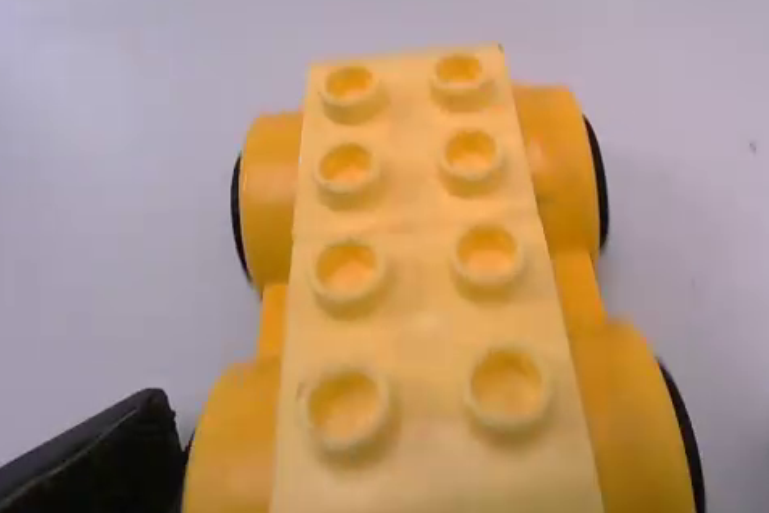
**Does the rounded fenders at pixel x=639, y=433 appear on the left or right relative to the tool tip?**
Right, no doubt.

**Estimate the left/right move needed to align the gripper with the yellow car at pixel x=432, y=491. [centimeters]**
0.5 centimetres left.

